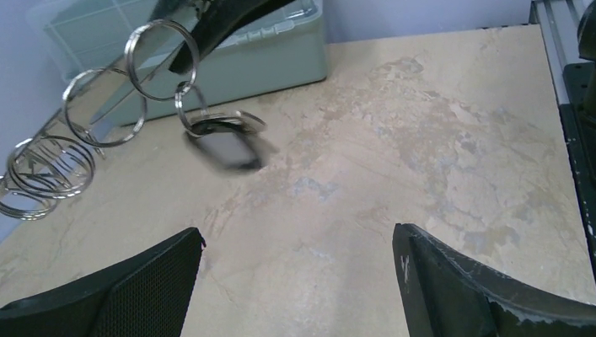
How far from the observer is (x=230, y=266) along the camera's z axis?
384 mm

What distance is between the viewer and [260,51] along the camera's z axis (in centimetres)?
54.1

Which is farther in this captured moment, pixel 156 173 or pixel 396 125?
pixel 156 173

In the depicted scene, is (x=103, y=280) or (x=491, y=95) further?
(x=491, y=95)

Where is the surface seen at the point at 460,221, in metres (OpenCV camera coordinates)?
(0.158, 0.051, 0.340)

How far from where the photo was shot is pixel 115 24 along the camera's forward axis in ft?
1.754

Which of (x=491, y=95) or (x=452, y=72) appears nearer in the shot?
(x=491, y=95)

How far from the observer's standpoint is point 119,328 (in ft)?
0.277

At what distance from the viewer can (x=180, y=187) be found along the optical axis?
0.501 m

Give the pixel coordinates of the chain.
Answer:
(99, 107)

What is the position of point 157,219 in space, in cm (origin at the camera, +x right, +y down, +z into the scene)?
(-17.8, 6.5, 47.0)

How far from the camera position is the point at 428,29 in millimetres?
647

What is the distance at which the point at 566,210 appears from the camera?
314 mm

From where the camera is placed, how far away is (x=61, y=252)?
0.479 meters

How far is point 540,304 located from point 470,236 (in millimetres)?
278

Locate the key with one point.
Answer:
[229,147]

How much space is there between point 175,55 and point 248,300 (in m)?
0.275

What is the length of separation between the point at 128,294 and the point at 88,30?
57.6 cm

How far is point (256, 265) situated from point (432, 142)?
24.6 cm
